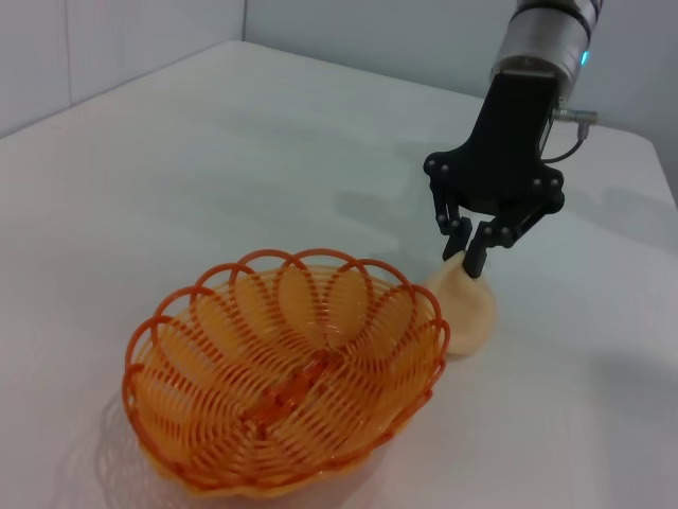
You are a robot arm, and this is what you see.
(1) The pastry near column 465, row 309: more than 17 cm from the lens or not? Return a boolean.
Solution: True
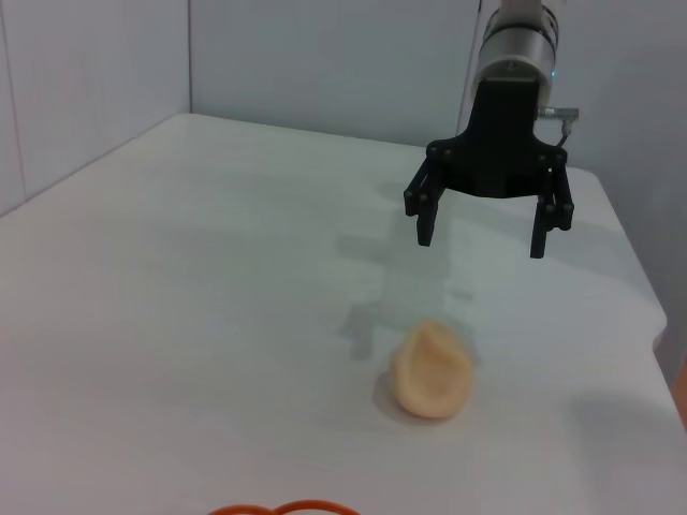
(2) The spot at pixel column 242, row 38: more than 200 cm from the lens or not? Return a boolean.
Solution: False
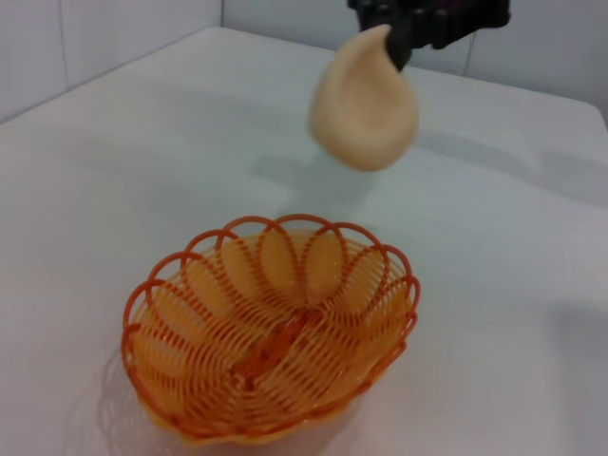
(3) The spot at pixel column 299, row 135: more than 50 cm from the lens or not? Return a boolean.
Solution: True
